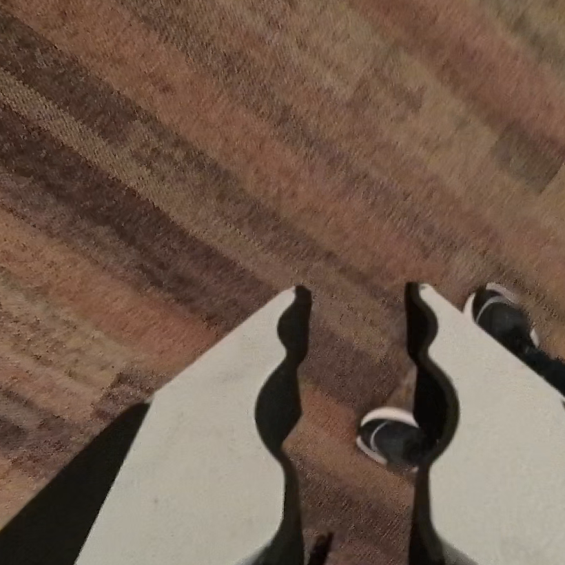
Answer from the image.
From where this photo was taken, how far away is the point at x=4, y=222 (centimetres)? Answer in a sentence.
The camera sees the point at x=4, y=222 at a depth of 109.8 cm.

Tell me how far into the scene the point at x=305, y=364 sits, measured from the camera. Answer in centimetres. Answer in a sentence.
From the lens, the point at x=305, y=364 is about 115.9 cm away.

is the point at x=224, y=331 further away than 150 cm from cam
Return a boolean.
False

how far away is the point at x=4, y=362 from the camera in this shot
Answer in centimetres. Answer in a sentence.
The estimated depth of the point at x=4, y=362 from the camera is 113.3 cm.

